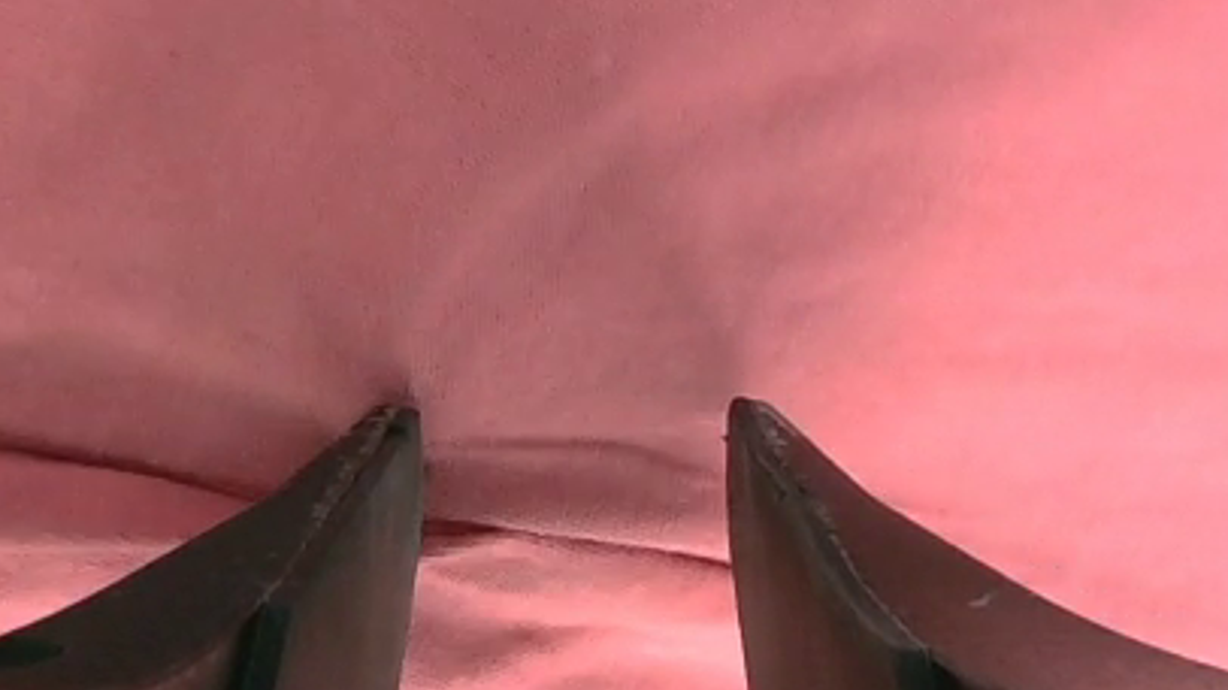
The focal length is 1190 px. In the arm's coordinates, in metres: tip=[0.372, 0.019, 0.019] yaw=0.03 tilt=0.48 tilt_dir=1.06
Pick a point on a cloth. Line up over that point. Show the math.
Cloth: at (186, 7)
Going straight down, the gripper lands at: (554, 404)
Error right in the picture ≈ -0.039 m
Error up in the picture ≈ 0.053 m
Picture right, in the arm's axes = (cos(yaw), sin(yaw)) = (cos(0.03), sin(0.03)) = (1.000, 0.030)
Picture up, in the arm's axes = (-sin(yaw), cos(yaw)) = (-0.030, 1.000)
Move = error right × picture right + error up × picture up = -0.039 × (1.000, 0.030) + 0.053 × (-0.030, 1.000) = (-0.041, 0.052) m
New position = tip + move = (0.372, 0.019) + (-0.041, 0.052) = (0.331, 0.071) m
Length of the move = √((-0.041)² + 0.052²) = 0.066 m
Lined up already (within 0.02 m)? 0.066 ≥ 0.02, so no
